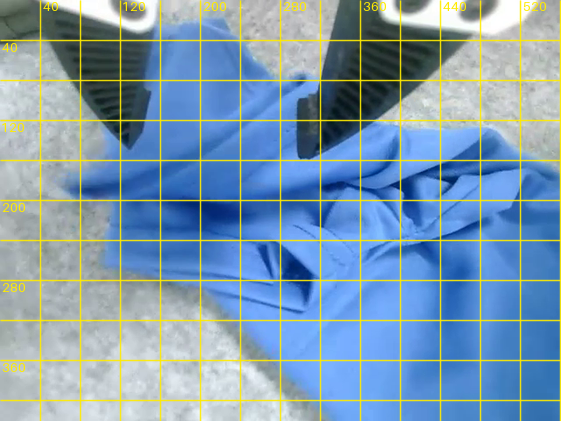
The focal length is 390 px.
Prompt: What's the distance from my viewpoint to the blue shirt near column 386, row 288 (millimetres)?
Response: 160 mm

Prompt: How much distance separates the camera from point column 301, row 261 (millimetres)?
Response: 155 mm

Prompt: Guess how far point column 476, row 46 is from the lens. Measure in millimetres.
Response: 237 mm

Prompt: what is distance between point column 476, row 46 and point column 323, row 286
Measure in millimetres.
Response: 183 mm

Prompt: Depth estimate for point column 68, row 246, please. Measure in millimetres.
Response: 175 mm

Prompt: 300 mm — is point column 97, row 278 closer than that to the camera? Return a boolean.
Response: true

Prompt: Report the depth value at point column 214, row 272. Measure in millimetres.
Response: 157 mm

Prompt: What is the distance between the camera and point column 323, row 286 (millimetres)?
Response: 153 mm

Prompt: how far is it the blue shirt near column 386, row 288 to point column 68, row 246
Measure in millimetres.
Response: 138 mm

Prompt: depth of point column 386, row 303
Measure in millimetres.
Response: 158 mm

